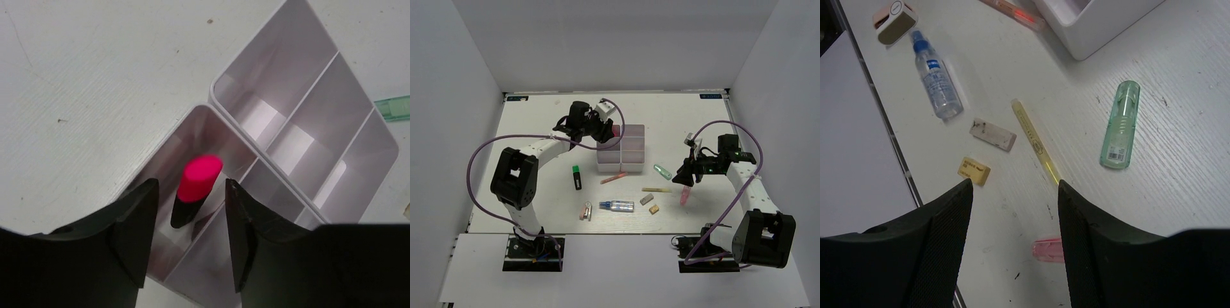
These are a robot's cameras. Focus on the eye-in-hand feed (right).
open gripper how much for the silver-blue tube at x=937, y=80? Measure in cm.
3.3 centimetres

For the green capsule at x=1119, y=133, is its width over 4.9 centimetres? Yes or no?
no

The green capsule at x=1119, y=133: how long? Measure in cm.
8.7 centimetres

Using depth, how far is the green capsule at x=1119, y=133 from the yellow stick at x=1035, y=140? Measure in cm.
8.3 centimetres

